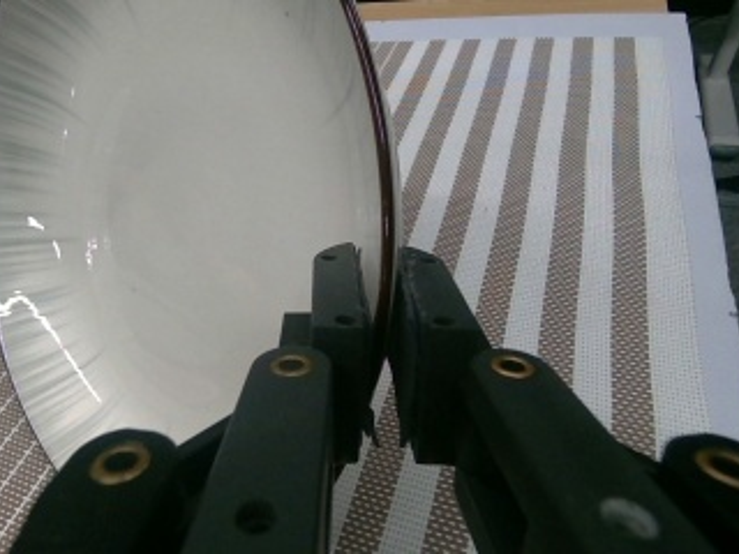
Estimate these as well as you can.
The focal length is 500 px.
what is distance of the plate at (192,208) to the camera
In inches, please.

6.3in

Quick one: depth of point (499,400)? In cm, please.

6.4cm

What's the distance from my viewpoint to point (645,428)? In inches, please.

5.9in

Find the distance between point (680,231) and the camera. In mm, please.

201mm

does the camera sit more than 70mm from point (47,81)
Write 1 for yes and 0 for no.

1

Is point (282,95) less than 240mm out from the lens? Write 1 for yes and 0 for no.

1

